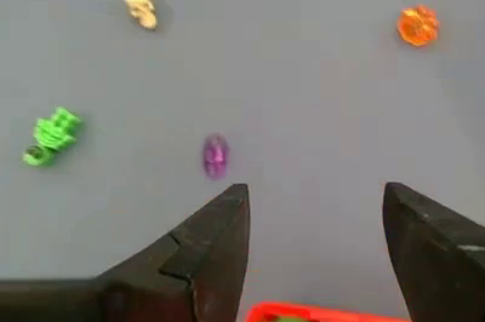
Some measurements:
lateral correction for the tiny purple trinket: left
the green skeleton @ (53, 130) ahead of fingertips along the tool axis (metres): 0.112
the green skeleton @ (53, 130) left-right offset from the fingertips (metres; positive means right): -0.138
